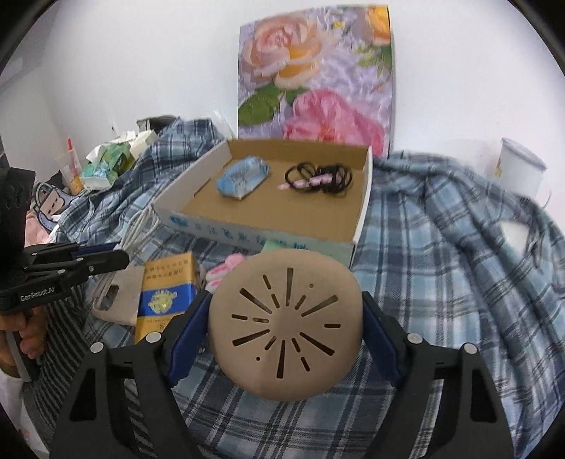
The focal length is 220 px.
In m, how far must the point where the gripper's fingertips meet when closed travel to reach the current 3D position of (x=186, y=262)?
0.093

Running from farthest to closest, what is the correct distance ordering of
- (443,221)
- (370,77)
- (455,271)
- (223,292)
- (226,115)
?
(226,115)
(370,77)
(443,221)
(455,271)
(223,292)

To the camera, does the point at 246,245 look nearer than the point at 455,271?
No

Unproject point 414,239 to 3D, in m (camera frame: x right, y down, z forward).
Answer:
(0.137, 0.003, 0.194)

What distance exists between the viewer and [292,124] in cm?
34.8

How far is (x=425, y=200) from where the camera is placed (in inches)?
8.44

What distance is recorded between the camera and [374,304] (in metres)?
0.092

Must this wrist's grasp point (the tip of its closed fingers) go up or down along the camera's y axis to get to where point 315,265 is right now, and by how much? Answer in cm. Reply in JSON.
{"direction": "up", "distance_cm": 2.2}

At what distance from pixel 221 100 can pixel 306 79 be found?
27.4cm

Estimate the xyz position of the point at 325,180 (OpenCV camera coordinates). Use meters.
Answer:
(0.055, -0.070, 0.267)

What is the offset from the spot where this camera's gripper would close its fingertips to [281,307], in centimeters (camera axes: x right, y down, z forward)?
(-0.1, -0.3, -3.2)

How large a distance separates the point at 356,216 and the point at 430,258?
93 millimetres

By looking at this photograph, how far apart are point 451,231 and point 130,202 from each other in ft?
1.601

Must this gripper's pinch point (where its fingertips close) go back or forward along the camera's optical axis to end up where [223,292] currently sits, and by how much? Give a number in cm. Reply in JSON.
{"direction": "back", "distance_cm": 2.7}

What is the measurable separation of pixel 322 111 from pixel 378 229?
0.224 meters

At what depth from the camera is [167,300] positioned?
0.477 feet

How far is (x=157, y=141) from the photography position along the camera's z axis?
373 millimetres

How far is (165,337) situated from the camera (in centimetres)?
7.0

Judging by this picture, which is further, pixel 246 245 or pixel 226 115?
pixel 226 115

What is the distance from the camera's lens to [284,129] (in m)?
0.360

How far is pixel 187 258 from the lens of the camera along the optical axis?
0.567ft

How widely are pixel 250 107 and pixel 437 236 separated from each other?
384 mm

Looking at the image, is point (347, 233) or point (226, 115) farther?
point (226, 115)

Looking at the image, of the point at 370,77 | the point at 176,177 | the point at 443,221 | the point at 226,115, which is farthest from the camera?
the point at 226,115

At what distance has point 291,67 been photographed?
0.973 feet

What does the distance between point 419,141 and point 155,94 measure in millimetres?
772

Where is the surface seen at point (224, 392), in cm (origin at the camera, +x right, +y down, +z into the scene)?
(-4.0, 10.8, 11.8)
